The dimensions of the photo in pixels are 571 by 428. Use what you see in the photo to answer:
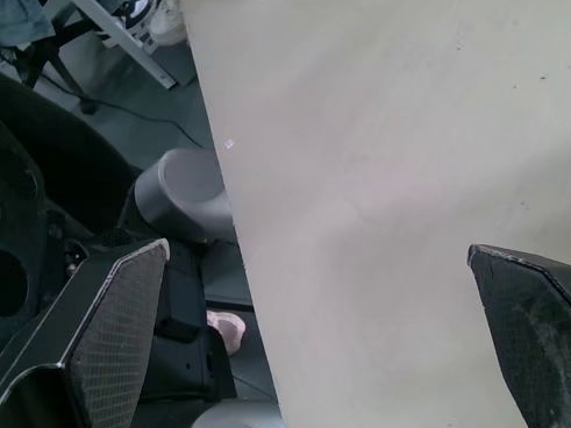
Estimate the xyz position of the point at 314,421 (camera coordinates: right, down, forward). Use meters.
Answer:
(0.010, 0.073, 0.155)

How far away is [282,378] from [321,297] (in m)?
0.034

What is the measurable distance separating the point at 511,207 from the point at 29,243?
0.224 metres

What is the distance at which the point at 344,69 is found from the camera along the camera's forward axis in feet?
0.681

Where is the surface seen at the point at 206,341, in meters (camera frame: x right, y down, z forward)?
(-0.069, 0.110, 0.389)

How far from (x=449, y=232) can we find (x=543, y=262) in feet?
0.250

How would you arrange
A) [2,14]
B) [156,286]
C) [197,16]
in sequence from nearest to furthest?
[156,286] → [197,16] → [2,14]

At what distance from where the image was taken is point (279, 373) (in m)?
0.169

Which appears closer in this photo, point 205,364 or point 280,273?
point 280,273

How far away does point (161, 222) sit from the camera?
0.402 meters

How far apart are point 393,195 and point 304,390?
0.259ft

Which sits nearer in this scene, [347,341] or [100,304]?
[100,304]

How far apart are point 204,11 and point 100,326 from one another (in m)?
0.258

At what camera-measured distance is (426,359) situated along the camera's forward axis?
0.142 meters

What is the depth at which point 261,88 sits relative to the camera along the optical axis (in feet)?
0.761

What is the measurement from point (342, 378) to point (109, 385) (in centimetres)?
10.2

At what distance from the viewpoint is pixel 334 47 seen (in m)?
0.216

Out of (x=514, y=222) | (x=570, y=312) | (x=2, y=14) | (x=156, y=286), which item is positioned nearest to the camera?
(x=570, y=312)

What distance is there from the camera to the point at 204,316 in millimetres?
378

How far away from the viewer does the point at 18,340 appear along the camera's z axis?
64 mm

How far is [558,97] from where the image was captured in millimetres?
153

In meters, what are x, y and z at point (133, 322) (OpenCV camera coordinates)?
(-0.028, 0.020, 0.082)

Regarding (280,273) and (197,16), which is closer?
(280,273)
